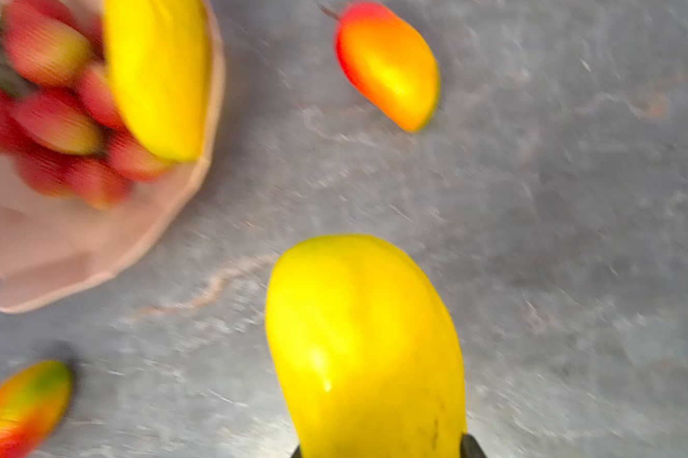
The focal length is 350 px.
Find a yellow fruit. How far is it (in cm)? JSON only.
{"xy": [362, 336], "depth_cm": 6.5}
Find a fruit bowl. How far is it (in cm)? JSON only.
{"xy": [52, 248], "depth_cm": 25.0}
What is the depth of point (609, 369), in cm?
20.8
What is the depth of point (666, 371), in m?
0.203
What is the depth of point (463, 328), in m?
0.226
